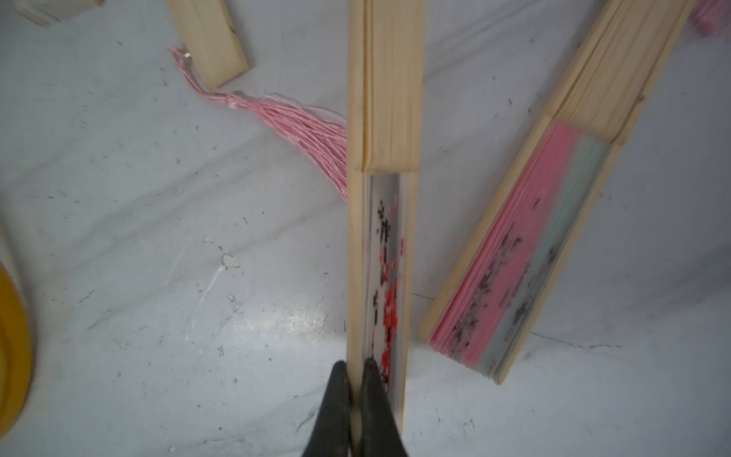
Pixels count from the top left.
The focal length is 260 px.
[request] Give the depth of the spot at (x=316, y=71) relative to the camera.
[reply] The depth is 121 mm.
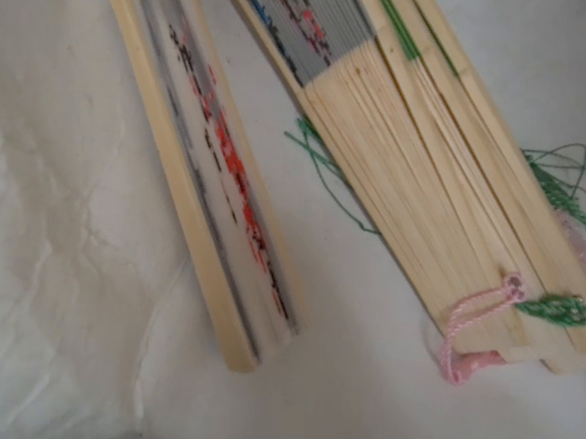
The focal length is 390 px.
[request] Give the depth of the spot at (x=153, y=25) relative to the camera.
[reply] The depth is 103 mm.
